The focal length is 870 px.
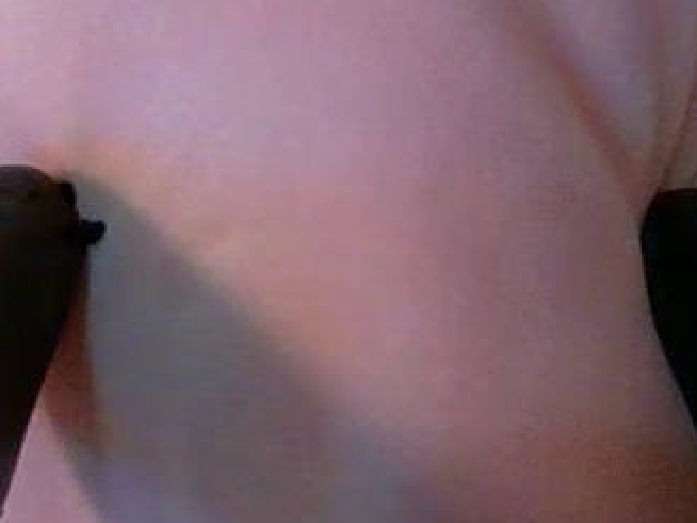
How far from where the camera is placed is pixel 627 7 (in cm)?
8.7

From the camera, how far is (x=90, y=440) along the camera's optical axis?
94mm

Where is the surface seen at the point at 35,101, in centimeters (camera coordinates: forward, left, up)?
(10.0, 3.8, 1.9)

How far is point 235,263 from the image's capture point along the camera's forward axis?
85 millimetres

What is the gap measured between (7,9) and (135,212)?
3.4cm

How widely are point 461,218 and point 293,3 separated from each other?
0.026m

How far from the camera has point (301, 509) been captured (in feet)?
0.270

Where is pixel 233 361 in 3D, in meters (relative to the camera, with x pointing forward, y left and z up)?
(0.085, 0.011, -0.010)

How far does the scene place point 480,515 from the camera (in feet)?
0.259

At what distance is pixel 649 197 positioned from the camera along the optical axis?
0.093 metres

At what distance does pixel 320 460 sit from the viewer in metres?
0.081

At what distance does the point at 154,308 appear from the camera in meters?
0.089

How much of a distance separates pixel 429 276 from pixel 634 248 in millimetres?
24

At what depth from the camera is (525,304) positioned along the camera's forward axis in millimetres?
80

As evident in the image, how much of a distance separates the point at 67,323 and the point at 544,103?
0.056 meters

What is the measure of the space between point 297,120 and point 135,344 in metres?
0.029

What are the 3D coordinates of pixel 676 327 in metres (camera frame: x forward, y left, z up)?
(0.089, -0.032, -0.006)
